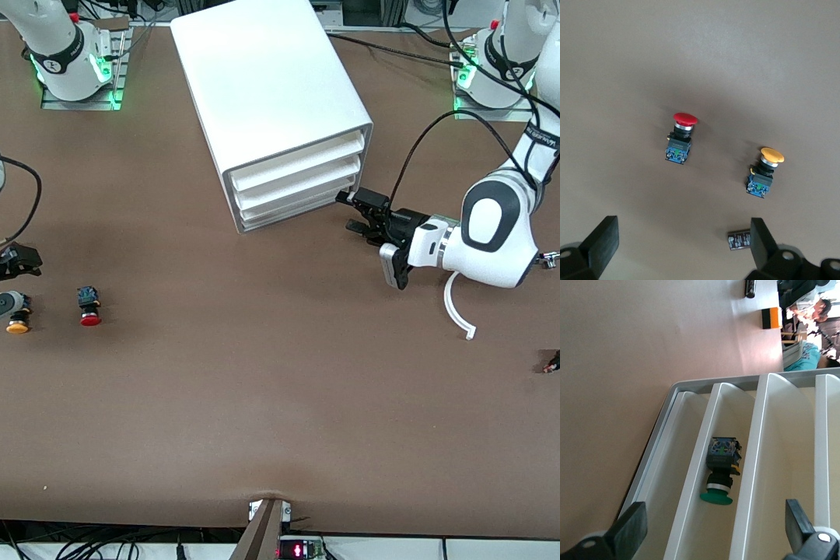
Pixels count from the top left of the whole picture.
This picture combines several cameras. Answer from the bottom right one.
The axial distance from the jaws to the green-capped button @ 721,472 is 0.12m.
